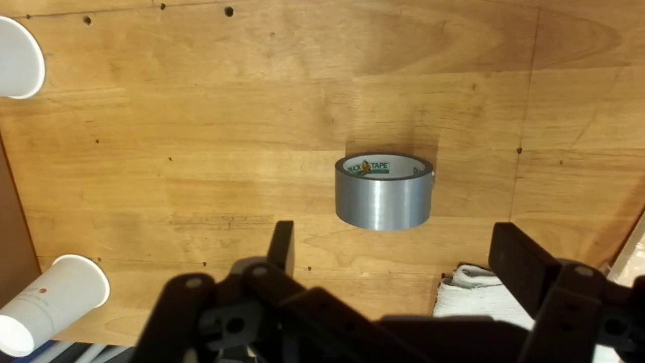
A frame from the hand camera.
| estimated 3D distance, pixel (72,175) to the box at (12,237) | 12.5 cm |
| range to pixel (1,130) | 46.1 cm |
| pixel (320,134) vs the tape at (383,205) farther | pixel (320,134) |
